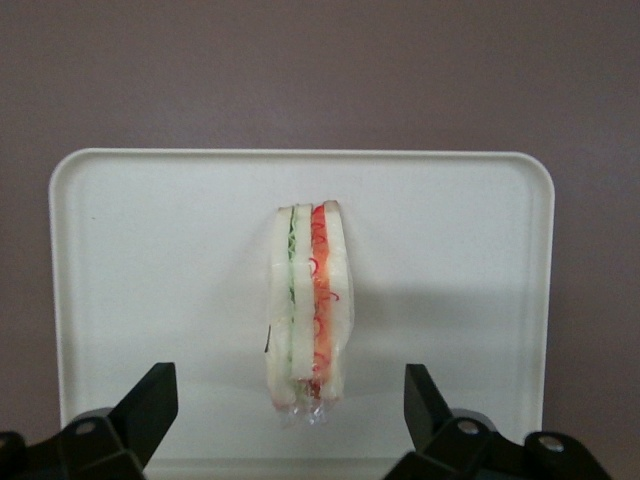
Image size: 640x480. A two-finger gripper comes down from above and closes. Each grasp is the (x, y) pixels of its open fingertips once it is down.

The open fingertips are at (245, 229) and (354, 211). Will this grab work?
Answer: No

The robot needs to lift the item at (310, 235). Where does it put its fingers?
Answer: [[242, 332], [376, 317]]

